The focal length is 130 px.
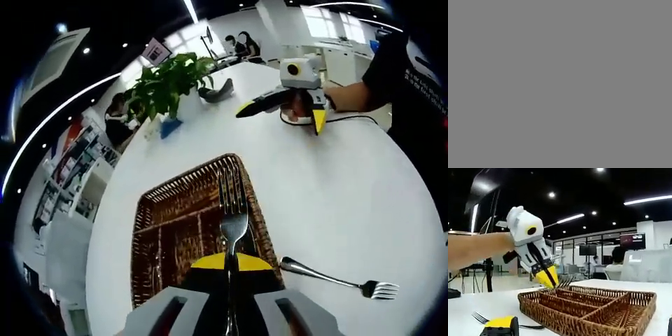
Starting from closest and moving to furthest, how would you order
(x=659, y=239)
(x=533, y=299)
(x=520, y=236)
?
(x=520, y=236)
(x=533, y=299)
(x=659, y=239)

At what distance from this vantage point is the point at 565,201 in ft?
12.907

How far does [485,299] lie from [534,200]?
155.33 inches

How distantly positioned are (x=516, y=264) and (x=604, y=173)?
4.796m

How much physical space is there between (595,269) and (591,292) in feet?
14.352

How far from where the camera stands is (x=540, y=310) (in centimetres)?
29.6

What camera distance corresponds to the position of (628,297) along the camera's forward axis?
36.5 centimetres

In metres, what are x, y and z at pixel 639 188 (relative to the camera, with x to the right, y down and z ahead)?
(1.873, -1.650, 2.648)

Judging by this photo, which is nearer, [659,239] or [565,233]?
[659,239]

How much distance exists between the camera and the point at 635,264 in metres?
0.980

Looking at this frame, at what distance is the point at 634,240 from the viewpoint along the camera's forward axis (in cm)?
284.4

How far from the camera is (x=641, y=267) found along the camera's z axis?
36.50 inches

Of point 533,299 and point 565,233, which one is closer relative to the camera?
point 533,299

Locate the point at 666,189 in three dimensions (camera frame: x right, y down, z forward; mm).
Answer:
(2461, -1640, 2248)

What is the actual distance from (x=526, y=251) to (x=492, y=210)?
723 mm

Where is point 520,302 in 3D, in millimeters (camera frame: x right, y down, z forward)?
(-128, 150, 384)

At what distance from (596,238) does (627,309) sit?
540.5cm

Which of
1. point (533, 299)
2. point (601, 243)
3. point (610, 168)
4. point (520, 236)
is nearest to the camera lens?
point (520, 236)

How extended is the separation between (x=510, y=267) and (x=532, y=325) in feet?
18.868

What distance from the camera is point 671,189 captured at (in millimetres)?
2172

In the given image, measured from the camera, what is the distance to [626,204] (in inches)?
139.15

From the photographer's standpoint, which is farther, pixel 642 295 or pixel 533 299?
pixel 533 299

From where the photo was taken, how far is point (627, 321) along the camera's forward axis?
254mm
